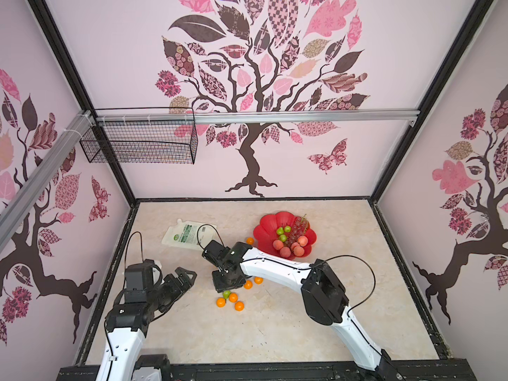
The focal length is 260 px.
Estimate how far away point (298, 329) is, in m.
0.86
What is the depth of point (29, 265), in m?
0.67
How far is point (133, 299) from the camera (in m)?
0.59
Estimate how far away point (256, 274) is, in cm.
65.8
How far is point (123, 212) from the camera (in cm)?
121.4
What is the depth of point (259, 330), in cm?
85.3
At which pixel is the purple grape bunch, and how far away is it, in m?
(301, 225), 1.058 m
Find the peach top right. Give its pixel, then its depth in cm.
(303, 240), 102.8 cm
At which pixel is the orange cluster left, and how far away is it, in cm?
(221, 302), 89.1 cm
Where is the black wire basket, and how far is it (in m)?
(114, 135), 0.955 m
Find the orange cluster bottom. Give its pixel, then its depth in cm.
(239, 305), 88.4 cm
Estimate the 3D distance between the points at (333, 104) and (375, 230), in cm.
55.9
